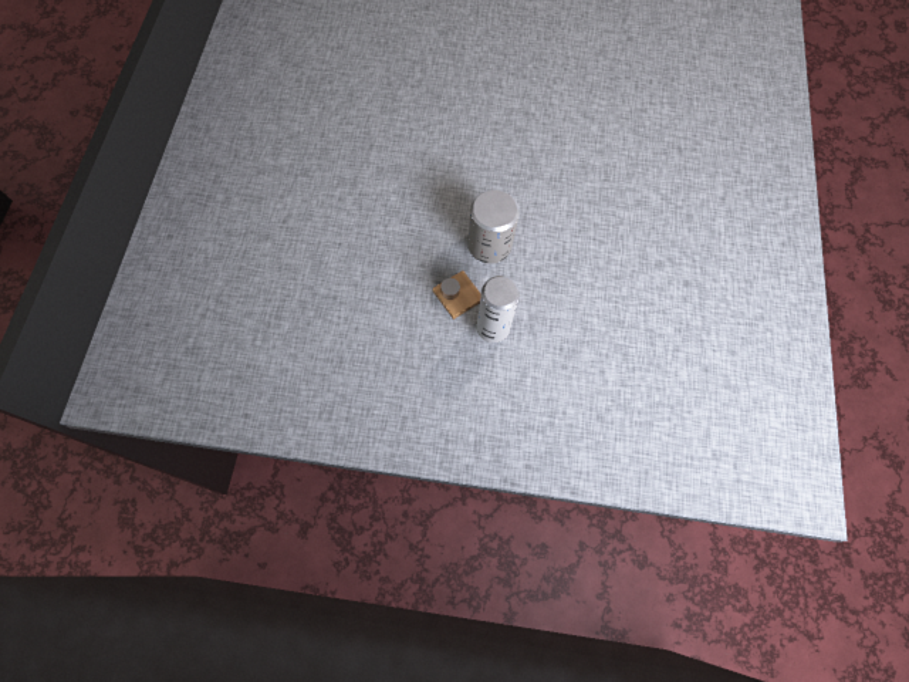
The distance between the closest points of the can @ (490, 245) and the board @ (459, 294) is 3 cm.
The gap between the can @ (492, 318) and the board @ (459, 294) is 2 cm.
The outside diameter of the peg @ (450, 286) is 3 cm.
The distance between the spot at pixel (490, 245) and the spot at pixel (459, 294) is 9 cm.
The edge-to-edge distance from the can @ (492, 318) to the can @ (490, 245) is 9 cm.
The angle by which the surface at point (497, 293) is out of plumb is 90°.
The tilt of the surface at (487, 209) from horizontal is 0°.
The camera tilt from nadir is 21°.
